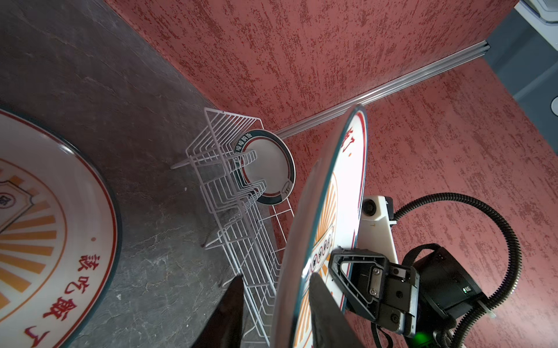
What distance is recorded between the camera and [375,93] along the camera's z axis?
2.653ft

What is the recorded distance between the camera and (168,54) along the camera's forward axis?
0.458 metres

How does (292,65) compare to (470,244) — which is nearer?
(292,65)

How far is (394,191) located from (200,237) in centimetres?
68.5

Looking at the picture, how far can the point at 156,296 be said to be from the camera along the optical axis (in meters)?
0.256

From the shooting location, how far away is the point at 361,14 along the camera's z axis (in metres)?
0.483

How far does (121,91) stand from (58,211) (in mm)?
195

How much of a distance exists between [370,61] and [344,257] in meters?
0.659

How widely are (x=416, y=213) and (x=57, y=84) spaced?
0.913m

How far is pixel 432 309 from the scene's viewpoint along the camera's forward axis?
252mm

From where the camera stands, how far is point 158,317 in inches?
9.85

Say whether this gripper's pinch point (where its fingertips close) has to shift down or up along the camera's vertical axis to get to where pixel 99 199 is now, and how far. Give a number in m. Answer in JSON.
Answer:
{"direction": "up", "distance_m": 0.025}

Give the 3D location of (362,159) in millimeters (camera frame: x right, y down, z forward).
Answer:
(82, -12, 188)

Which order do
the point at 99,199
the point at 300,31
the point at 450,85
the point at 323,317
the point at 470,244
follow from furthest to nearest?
the point at 450,85, the point at 470,244, the point at 300,31, the point at 99,199, the point at 323,317

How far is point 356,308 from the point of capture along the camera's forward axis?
205mm

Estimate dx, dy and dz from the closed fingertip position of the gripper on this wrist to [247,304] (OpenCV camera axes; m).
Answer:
(-0.059, 0.204, 0.311)

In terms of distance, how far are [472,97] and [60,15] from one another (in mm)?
1105

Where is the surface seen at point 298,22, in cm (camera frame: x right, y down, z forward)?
(5.1, -33.2, 46.3)

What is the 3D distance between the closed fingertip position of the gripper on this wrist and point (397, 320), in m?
0.182

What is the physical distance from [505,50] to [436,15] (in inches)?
16.38

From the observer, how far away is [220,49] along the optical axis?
18.78 inches

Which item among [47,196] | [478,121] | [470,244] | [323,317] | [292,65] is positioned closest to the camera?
[323,317]

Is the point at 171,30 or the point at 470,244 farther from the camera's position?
the point at 470,244

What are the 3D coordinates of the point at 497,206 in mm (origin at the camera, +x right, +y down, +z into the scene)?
(715, 100, 634)

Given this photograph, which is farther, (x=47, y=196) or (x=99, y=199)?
(x=99, y=199)

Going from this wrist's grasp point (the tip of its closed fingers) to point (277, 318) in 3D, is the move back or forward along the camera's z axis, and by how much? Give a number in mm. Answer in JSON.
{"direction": "back", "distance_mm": 20}

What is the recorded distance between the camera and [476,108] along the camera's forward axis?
70.8 centimetres
